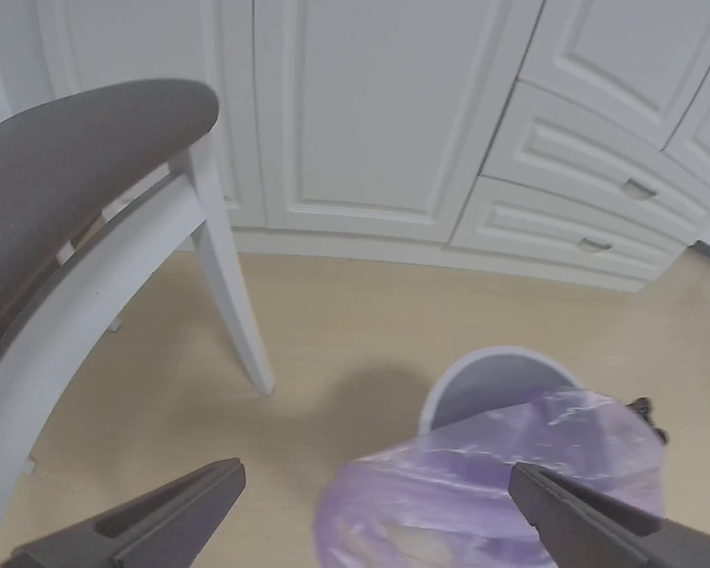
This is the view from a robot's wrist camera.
- is the surface at (581, 188) more distant from the lens than the surface at (580, 327)
1: Yes
2: No
- 2
- is the surface at (485, 462) more distant from the lens than the surface at (244, 123)
1: No
2: Yes
- 1
- is the surface at (470, 547) more distant from the lens than the surface at (396, 420)
1: Yes
2: No
- 2
- Give me the range from the camera to the surface at (508, 524).
1: 138 mm
2: 241 mm
3: 421 mm
- 1
- Distance of the surface at (244, 123) relative to the surface at (396, 420)?
1: 282 mm
2: 560 mm
- 2
